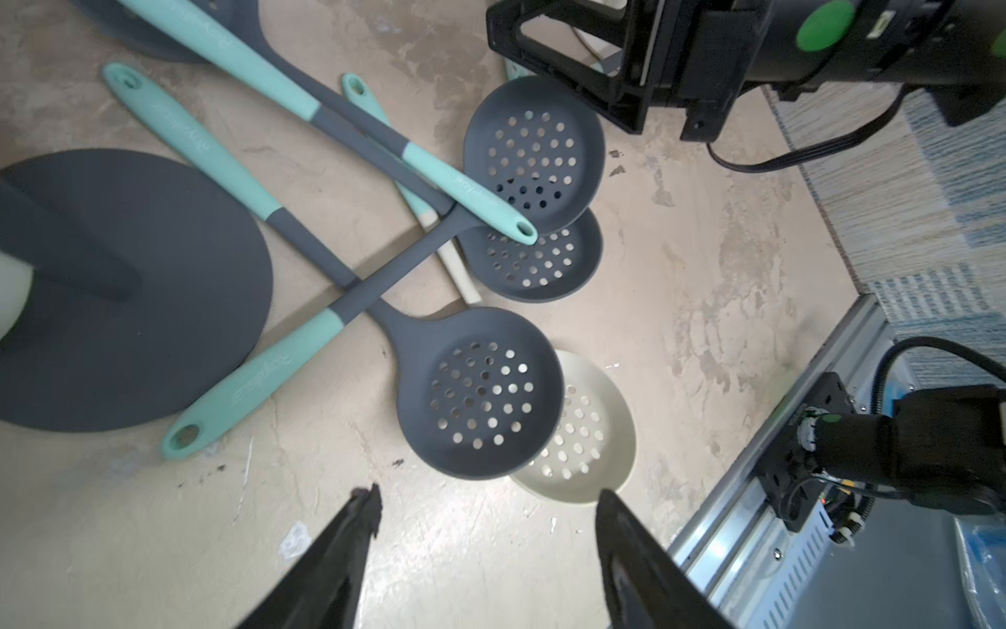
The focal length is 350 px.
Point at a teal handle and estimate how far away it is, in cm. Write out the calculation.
Pixel: (239, 394)
Opposite edges: (238, 369), (263, 402)
Span in pixels = √((263 - 238)² + (402 - 369)²) = 41 px
Physical span ≈ 2.1 cm
Distance = focal length × physical span / span in pixels = 350 × 2.1 / 41 = 17.9 cm
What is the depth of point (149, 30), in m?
0.20
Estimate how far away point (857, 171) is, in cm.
50.0
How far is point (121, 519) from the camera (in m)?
0.17
